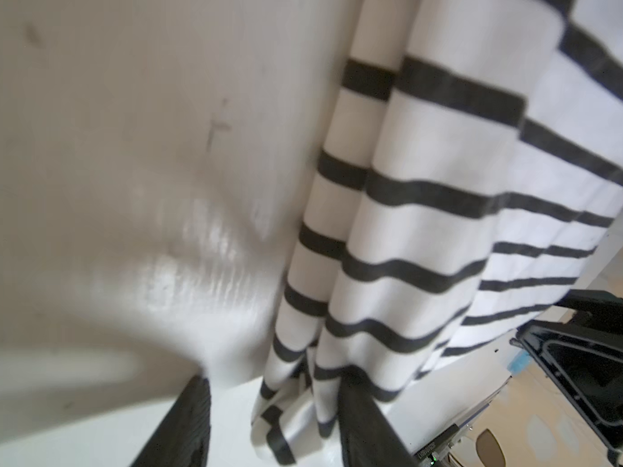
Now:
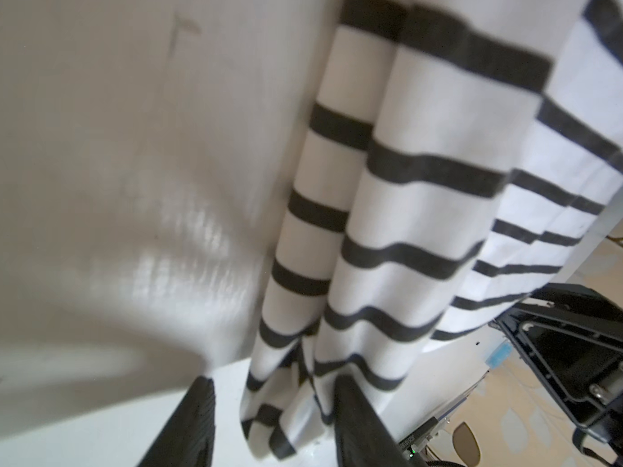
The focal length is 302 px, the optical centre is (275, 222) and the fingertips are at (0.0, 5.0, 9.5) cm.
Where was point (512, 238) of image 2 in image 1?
[517, 255]
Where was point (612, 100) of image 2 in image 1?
[609, 127]
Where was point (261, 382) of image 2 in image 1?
[273, 391]
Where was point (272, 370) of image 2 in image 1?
[283, 380]
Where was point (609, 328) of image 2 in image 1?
out of view
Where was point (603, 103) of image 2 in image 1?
[602, 129]
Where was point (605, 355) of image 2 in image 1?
out of view
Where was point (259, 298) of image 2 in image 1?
[273, 318]
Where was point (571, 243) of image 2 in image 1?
[583, 255]
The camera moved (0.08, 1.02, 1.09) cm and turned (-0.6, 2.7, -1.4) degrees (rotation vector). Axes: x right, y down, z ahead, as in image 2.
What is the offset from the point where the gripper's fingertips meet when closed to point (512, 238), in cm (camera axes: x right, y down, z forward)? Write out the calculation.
Match in image 1: (517, 255)
Lens distortion: small
With the camera's turn undone = (517, 255) rotated by (0.6, -2.7, 1.4) degrees = (493, 256)
Disparity in x = 493 - 512 = -19 px
Pixels from centre = 493 - 275 = 218 px
Depth = (focal length * move right - pixels from centre * move ahead) / disparity = (302 * 0.08 - 218 * 1.09) / (-19) = (24.16 - 237.62) / (-19) = -213.46 / (-19) = 11.2 cm
Right of the camera = (x - centre x) * depth / focal length = (512 - 275) * 11.2 / 302 = 8.8 cm
Down from the camera = (y - centre y) * depth / focal length = (238 - 222) * 11.2 / 302 = 0.6 cm
Offset = (right, down, depth) - fingertips = (8.8, 0.6, 11.2) - (0.0, 5.0, 9.5) = (8.8, -4.4, 1.7) cm
Between the fingers? no
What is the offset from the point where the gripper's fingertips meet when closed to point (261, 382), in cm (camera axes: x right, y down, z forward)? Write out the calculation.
Match in image 1: (273, 391)
Lens distortion: small, but non-square pixels can throw off triangulation
Depth by eye ≈ 9.3 cm
Right of the camera ≈ -0.4 cm
Down from the camera ≈ 4.6 cm
Offset = (right, down, depth) - fingertips = (-0.4, 4.6, 9.3) - (0.0, 5.0, 9.5) = (-0.4, -0.4, -0.2) cm
Between the fingers? yes
